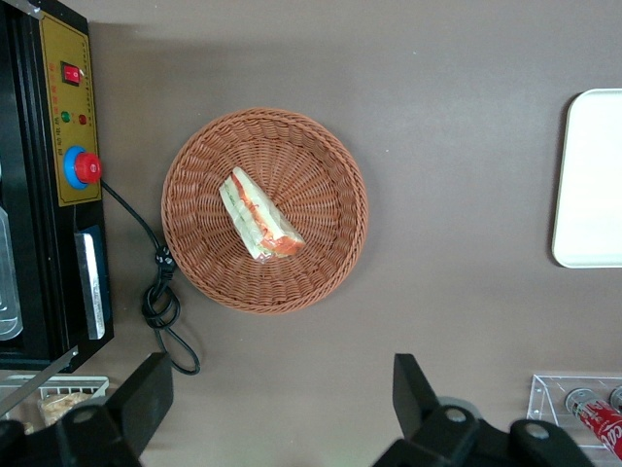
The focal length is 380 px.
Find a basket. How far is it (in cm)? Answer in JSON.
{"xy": [288, 153], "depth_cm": 55.3}
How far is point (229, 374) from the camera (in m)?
0.646
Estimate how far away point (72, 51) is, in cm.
49.4
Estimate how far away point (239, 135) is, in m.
0.538
